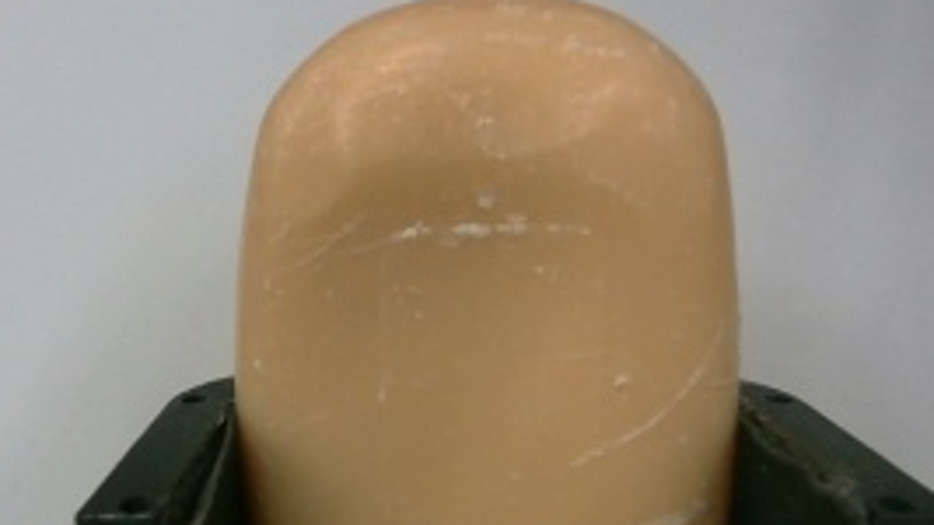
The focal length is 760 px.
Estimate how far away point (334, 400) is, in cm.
8.1
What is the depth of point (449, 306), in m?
0.078
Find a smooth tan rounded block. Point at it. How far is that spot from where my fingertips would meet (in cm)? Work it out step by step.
Where the fingertips would meet: pixel (481, 425), depth ≈ 11.4 cm
Smooth tan rounded block: pixel (484, 334), depth ≈ 7.8 cm
Forward = object depth − fingertip depth = 7.8 − 11.4 = -3.6 cm
Right of the fingertips ≈ -0.3 cm
Down from the fingertips ≈ -1.2 cm
Total distance = √(forward² + right² + down²) = √((-3.6)² + (-0.3)² + (-1.2)²) = 3.8 cm
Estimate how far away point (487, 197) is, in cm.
7.7
